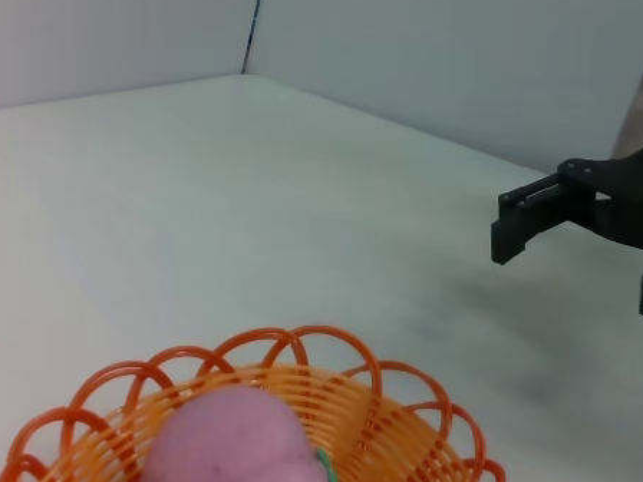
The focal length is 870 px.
Tell me the distance between the point at 36,27 and the point at 457,329.
[A] 17.6cm
[B] 38.3cm
[C] 8.0cm
[D] 83.8cm
Answer: [B] 38.3cm
the depth at the point at 302,207?
[A] 175.6cm
[B] 37.4cm
[C] 104.9cm
[D] 62.6cm
Answer: [D] 62.6cm
Given the point at 332,271 and the point at 36,27, return the one closer to the camera.
[A] the point at 332,271
[B] the point at 36,27
Answer: [A] the point at 332,271
Work out which of the point at 101,111 and the point at 457,329 is closer to the camera.
[A] the point at 457,329
[B] the point at 101,111
Answer: [A] the point at 457,329
